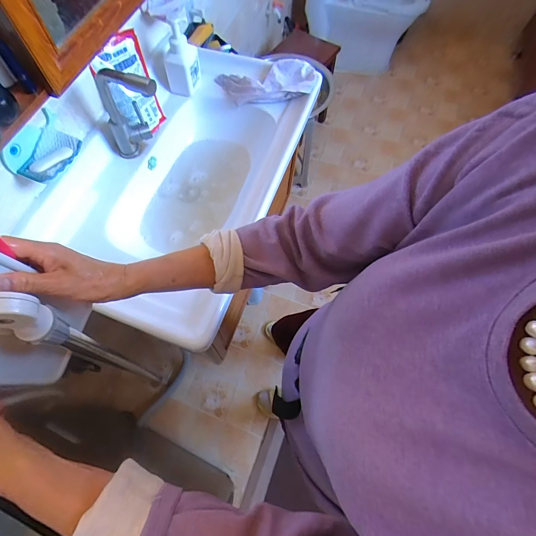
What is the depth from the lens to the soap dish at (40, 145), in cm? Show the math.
Opposite edges: (52, 114), (3, 165)
Real span across the view ~ 14.2 cm
Span in pixels = sqrt((52 - 3)**2 + (165 - 114)**2) = 71 px
Focal length ~ 310 px
Distance = focal length * real span / span in pixels = 310 * 14.2 / 71 = 62.0 cm
